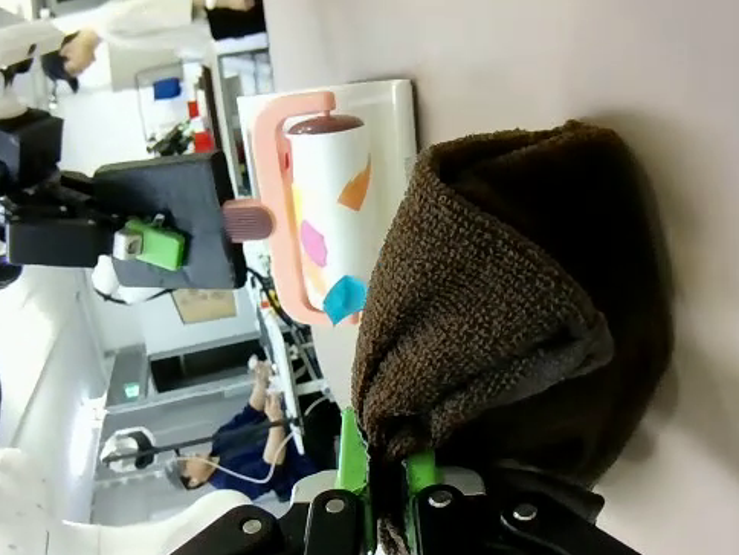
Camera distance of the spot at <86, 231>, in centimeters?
roughly 30 cm

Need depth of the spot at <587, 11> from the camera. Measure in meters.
roughly 0.16 m

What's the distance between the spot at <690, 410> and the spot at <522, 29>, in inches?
roughly 6 in

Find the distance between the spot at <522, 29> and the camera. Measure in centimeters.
roughly 19 cm

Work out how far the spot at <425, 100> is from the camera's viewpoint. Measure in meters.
roughly 0.29 m

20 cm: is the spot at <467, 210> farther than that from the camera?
no

